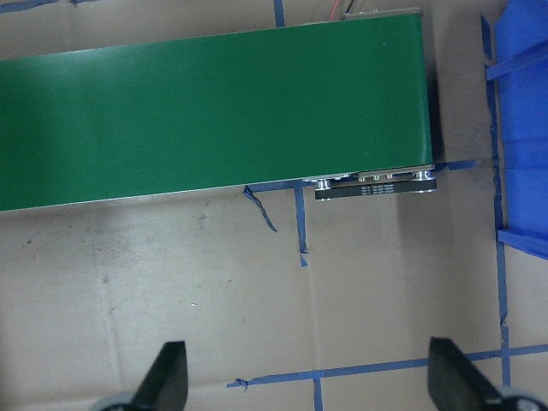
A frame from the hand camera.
**Question:** distance from camera to the spot at pixel (373, 103)?
[A] 87.7 cm
[B] 192.3 cm
[C] 40.0 cm
**Answer:** C

**Question:** how far the spot at pixel (523, 156) from the spot at pixel (421, 244)
[A] 10.0 cm
[B] 14.7 cm
**Answer:** B

**Question:** Which sits in front relative to the camera, the spot at pixel (522, 36) or the spot at pixel (118, 211)?
[A] the spot at pixel (522, 36)
[B] the spot at pixel (118, 211)
**Answer:** A

